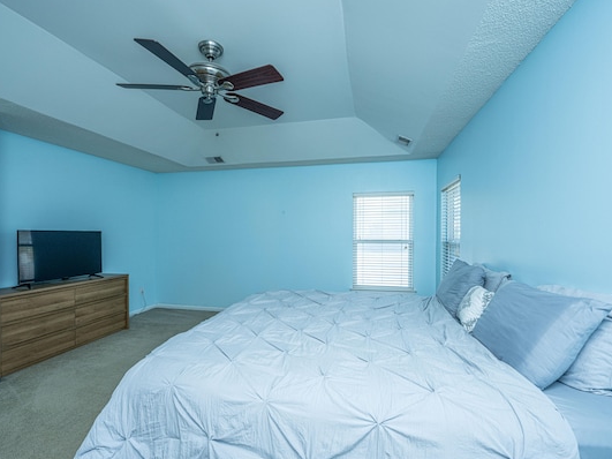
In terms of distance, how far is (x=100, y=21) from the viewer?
2094 millimetres

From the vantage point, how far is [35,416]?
6.84ft

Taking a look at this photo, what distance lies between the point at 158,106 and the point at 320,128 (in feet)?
6.33

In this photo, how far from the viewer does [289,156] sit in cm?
426

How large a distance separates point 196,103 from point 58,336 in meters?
2.89

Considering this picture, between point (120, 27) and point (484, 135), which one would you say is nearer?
point (120, 27)

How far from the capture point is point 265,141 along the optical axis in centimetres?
416

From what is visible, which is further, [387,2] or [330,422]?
[387,2]

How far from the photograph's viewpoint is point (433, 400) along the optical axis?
1.16 metres

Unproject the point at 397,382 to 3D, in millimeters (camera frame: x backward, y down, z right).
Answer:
(-1274, 639, 378)

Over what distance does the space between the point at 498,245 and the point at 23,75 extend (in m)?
3.80

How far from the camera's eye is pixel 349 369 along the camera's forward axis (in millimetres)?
1406

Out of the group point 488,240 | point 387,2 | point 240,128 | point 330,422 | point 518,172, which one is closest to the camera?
point 330,422

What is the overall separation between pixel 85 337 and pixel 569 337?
14.1 ft

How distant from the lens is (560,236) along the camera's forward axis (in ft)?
5.17

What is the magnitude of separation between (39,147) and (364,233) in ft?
13.7

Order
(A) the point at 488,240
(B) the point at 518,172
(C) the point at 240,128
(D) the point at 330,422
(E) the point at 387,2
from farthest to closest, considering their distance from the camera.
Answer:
1. (C) the point at 240,128
2. (A) the point at 488,240
3. (B) the point at 518,172
4. (E) the point at 387,2
5. (D) the point at 330,422

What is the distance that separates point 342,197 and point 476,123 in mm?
2121

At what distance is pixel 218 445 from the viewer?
4.03 feet

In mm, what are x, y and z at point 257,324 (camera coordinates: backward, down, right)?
(-2065, 652, -334)

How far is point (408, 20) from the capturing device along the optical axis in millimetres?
1756

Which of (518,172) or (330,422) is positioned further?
(518,172)

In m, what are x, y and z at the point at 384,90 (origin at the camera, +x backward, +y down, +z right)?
(-2.72, -1.22, 0.68)
